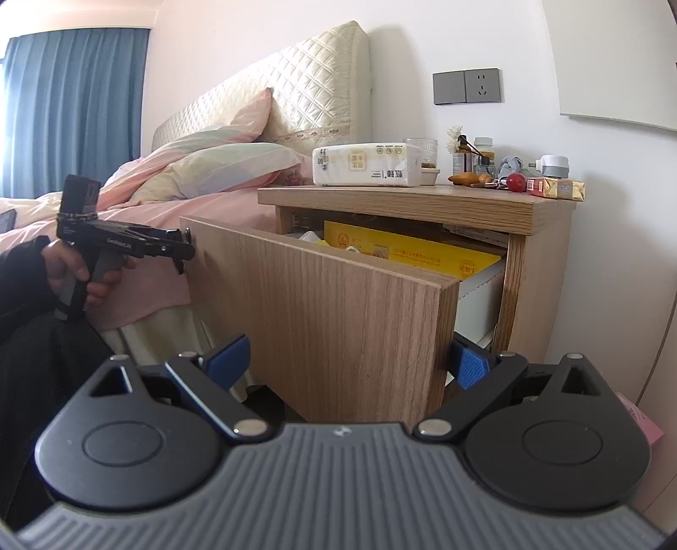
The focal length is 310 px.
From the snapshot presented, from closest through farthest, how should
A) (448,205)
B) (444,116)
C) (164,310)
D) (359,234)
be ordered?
(448,205)
(359,234)
(164,310)
(444,116)

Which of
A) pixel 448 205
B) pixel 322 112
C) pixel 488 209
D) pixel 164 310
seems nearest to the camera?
pixel 488 209

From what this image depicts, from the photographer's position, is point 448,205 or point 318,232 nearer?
point 448,205

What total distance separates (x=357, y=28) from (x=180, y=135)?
1142 mm

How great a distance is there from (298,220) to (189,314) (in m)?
0.245

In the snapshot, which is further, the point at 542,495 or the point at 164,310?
the point at 164,310

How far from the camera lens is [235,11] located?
113.9cm

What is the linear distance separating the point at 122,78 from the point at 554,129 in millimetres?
3462

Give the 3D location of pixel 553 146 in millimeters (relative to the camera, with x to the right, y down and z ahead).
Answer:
(452, -249, 535)

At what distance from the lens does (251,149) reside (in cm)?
64.2

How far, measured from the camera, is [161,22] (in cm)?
190.9

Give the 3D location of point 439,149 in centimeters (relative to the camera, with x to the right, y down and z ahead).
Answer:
(23.8, -28.0, 72.1)

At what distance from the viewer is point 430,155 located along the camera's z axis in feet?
2.028

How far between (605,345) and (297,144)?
954mm

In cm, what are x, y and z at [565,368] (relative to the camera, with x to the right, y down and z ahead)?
(6.5, 3.1, 7.1)

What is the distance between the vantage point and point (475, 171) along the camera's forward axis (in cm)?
57.5

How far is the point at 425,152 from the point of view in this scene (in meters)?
0.614

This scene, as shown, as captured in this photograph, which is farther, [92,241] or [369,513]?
[92,241]

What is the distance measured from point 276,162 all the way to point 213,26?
56.31 inches

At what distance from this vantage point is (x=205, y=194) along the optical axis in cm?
60.8

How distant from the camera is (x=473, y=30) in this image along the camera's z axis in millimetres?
565

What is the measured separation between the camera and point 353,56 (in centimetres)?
72.2

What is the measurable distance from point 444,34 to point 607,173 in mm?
517
